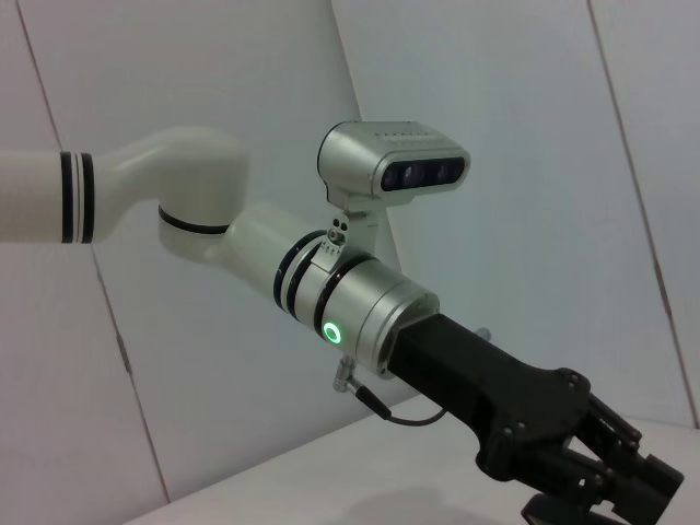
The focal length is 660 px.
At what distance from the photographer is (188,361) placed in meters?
0.830

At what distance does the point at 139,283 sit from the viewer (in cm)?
79.0

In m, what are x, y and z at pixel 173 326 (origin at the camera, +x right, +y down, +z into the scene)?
(-0.226, 0.077, 0.818)

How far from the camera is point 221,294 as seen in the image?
33.40 inches

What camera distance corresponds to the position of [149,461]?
81.5 cm

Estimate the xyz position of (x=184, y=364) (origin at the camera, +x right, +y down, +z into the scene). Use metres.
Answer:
(-0.216, 0.125, 0.828)

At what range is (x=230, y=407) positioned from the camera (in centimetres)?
86.7

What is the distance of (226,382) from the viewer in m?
0.863

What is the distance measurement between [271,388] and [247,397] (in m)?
0.036

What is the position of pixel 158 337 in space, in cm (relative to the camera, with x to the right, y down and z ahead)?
(-24.2, 8.9, 80.8)

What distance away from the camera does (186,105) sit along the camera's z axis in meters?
0.837

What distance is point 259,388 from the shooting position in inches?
35.01

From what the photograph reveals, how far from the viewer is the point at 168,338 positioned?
0.815 metres

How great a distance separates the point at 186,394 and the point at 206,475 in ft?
0.355
